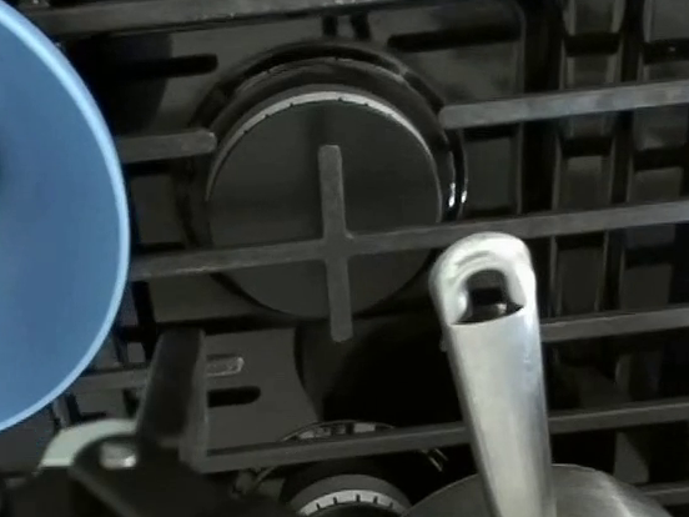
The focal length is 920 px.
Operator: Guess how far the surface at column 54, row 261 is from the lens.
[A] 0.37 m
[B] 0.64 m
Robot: A
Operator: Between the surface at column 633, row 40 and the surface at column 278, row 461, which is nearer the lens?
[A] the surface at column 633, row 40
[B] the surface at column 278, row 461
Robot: A
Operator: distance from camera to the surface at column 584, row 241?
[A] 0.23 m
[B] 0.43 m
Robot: B
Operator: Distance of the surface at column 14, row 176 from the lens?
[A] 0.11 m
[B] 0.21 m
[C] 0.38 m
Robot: C
